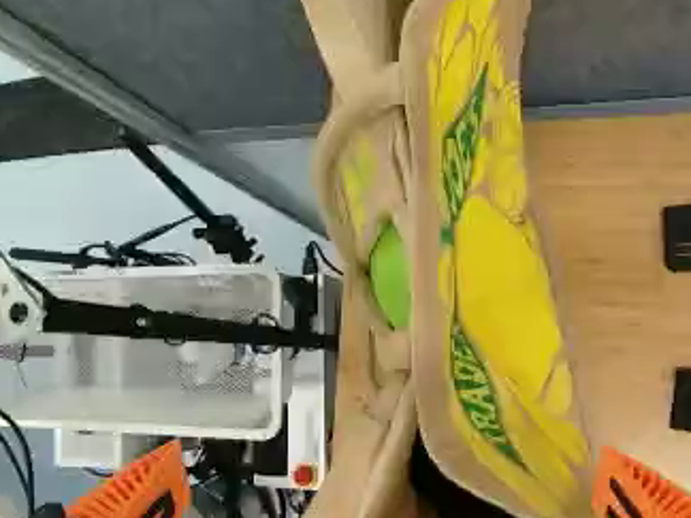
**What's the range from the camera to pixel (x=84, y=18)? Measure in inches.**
21.6 in.

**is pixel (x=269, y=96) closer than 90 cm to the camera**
Yes.

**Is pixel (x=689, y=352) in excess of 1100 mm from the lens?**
No.

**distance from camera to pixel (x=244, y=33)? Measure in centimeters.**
54.8 cm.

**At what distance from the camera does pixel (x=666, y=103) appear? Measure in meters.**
0.575 m.

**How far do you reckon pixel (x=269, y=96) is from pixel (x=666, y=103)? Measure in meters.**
0.458 m.

